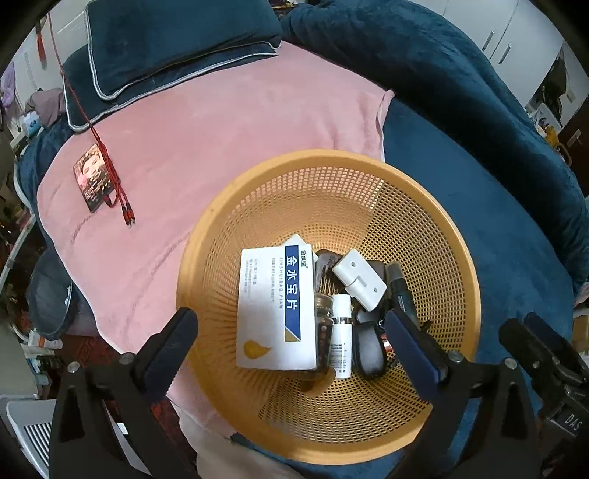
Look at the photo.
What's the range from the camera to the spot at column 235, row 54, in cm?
46.1 cm
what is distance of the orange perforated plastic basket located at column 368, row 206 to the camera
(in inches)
10.3 in
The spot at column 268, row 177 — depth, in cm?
19.1 cm
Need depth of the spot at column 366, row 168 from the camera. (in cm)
21.6 cm
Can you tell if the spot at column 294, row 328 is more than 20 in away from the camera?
no
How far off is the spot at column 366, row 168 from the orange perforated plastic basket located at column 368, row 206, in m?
0.057 m
